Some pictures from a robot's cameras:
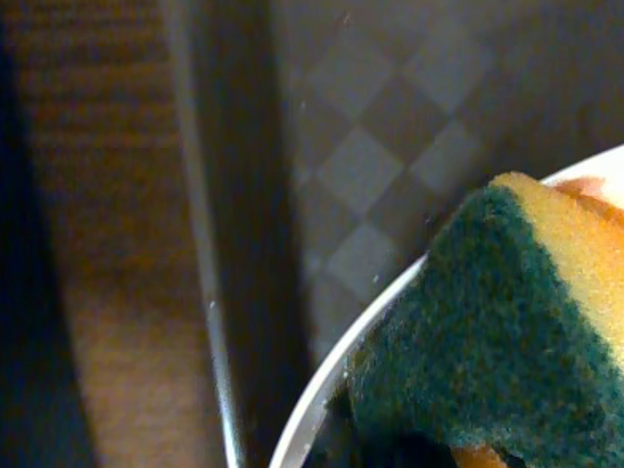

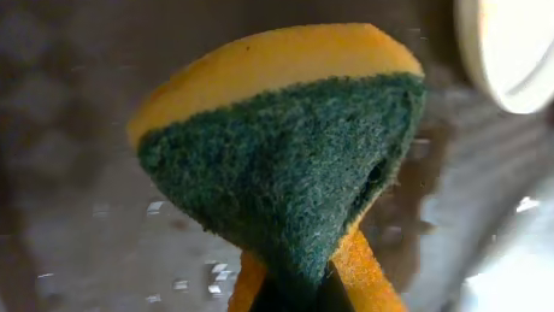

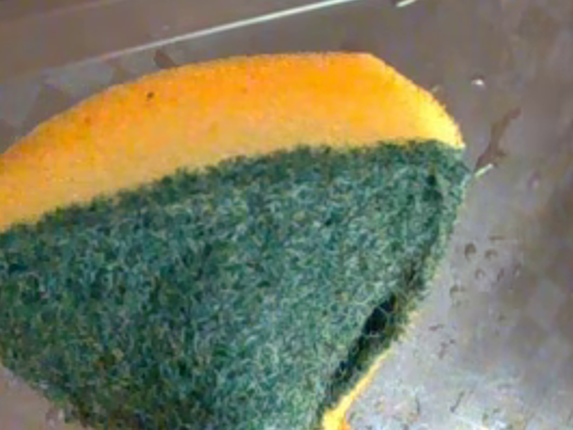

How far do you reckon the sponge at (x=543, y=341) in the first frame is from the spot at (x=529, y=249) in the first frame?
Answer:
Roughly 13 mm
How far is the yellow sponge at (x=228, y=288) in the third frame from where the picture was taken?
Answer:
Roughly 71 mm
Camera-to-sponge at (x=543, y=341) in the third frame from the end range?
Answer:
Roughly 68 mm
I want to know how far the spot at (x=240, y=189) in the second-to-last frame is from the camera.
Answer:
Roughly 73 mm
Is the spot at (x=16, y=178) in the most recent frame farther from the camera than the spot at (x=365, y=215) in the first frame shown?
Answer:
No
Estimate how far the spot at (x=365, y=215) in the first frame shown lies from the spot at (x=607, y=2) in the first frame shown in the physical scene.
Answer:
Roughly 57 mm
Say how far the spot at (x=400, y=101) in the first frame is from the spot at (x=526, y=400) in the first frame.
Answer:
Roughly 56 mm
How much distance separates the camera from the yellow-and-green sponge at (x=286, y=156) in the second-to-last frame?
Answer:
Roughly 71 mm
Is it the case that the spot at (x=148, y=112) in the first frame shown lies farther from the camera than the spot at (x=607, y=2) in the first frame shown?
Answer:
Yes
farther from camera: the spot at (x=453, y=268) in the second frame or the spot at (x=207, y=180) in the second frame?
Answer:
The spot at (x=453, y=268) in the second frame
